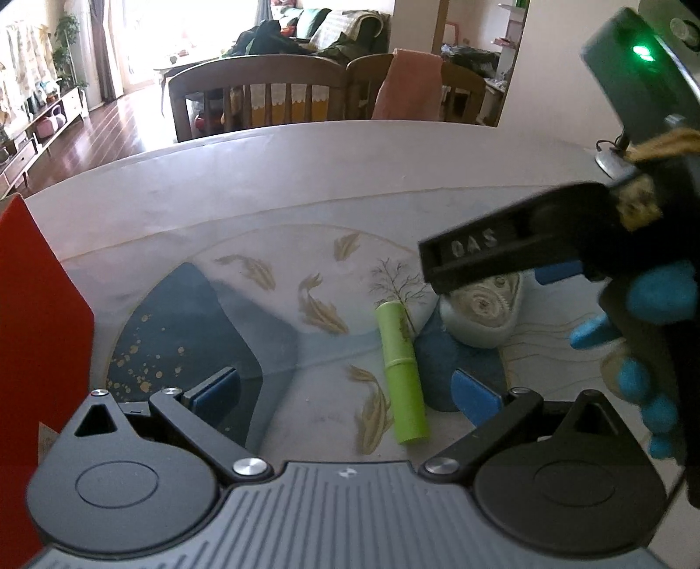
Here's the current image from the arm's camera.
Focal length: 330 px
### How far away does the surface at (302, 274) sit from the point where this was shot, in cm?
The surface at (302, 274) appears at a camera distance of 22.1 centimetres.

### Is the surface at (338, 441) further back in the scene than the surface at (586, 123)?
no

### Report the depth value at the surface at (442, 173). Answer in cm.
The camera is separated from the surface at (442, 173) by 33.0 centimetres.

### How much farther from the viewer is the surface at (325, 36) than the surface at (590, 93), in cm?
The camera's distance to the surface at (325, 36) is greater than its distance to the surface at (590, 93) by 106.4 centimetres.

### The surface at (423, 373): more than 24 centimetres from the lens or not?
no

